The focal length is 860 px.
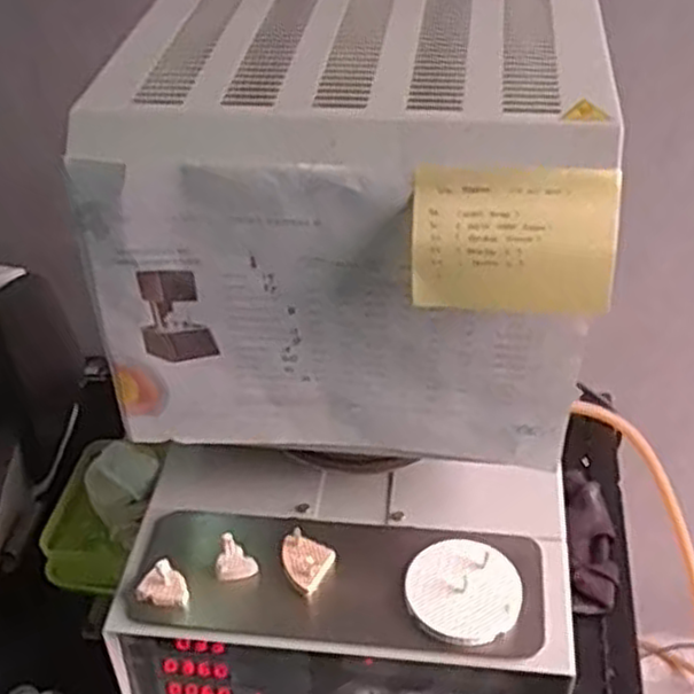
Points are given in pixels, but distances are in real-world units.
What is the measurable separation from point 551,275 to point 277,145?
0.157 meters

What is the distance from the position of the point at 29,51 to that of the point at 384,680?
56.6 cm

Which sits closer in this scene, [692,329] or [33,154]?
[33,154]

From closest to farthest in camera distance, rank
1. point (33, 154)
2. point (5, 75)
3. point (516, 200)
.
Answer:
point (516, 200) < point (5, 75) < point (33, 154)

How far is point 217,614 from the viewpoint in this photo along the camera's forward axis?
1.926 ft

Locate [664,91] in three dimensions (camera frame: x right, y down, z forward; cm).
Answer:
(32.4, -26.0, 91.0)

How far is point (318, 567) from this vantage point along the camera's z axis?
59.3cm

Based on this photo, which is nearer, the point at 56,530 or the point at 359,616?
the point at 359,616

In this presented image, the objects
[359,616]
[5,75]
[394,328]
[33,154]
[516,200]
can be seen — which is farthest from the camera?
[33,154]

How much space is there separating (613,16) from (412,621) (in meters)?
0.620

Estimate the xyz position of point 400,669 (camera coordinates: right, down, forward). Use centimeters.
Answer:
(3.8, 22.5, 59.0)

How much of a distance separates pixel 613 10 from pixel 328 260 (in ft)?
1.767

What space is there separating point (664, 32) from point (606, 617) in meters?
0.575

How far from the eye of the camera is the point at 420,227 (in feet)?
1.488

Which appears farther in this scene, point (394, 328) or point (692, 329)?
point (692, 329)

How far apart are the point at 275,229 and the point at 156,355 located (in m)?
0.127

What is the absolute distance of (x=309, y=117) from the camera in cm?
45.9

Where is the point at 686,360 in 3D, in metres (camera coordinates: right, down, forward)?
(0.442, 0.019, 1.134)

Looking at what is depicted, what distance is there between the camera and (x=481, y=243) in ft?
1.472

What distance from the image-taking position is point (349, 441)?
580 mm

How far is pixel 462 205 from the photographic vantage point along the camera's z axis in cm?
44.9

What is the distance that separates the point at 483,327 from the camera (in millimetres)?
499

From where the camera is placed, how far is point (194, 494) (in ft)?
2.226
